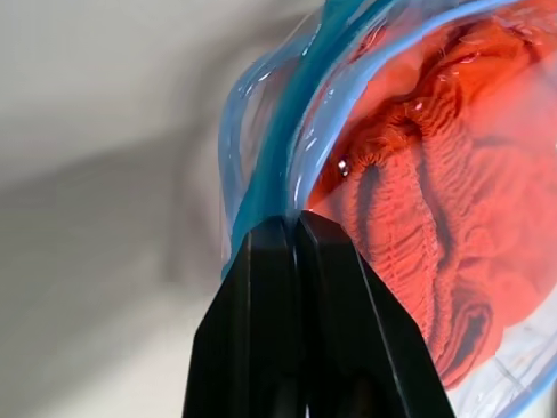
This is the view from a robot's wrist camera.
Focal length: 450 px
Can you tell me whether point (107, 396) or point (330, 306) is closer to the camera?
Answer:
point (330, 306)
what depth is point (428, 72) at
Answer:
around 5.5 inches
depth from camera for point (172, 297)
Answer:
around 5.8 inches
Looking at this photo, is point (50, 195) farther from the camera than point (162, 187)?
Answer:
no
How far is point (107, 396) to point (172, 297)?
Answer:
around 1.3 inches
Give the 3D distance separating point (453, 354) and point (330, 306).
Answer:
around 4.1 inches
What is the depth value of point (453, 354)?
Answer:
around 6.0 inches
